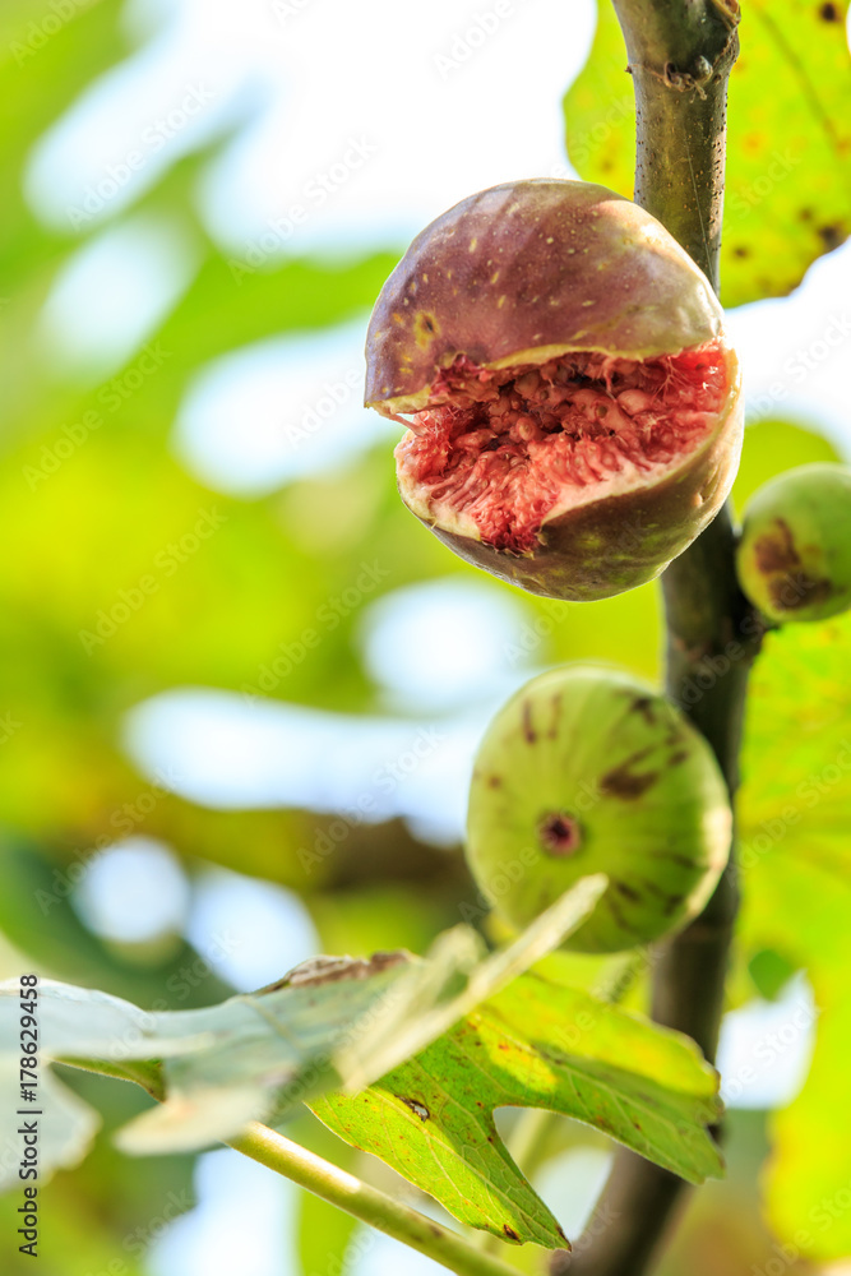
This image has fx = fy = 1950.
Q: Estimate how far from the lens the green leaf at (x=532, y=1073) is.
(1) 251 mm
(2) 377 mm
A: (1)
